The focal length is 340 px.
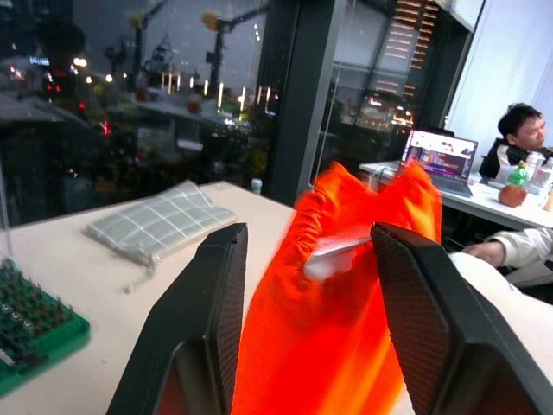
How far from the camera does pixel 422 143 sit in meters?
1.709

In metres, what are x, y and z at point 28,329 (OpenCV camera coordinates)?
(-0.225, 0.112, 0.307)

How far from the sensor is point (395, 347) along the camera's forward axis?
0.273 feet

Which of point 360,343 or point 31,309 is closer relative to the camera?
point 360,343

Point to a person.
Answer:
(518, 143)

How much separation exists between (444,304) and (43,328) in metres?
0.361

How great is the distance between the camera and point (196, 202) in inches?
25.18

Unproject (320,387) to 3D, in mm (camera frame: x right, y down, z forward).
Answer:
(13, 55, 103)

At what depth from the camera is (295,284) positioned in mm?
104

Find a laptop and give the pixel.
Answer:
(441, 155)

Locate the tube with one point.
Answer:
[338, 252]

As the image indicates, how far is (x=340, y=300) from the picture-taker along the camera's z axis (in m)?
0.102

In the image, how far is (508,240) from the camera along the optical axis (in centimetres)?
106.8

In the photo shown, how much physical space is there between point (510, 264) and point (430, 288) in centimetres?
120.9

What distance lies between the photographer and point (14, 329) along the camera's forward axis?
305 mm

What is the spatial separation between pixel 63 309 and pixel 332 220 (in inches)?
13.22

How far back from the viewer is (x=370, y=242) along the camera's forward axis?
0.104m

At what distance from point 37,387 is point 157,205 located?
1.166 ft

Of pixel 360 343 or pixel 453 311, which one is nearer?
pixel 453 311

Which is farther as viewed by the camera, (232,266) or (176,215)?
(176,215)
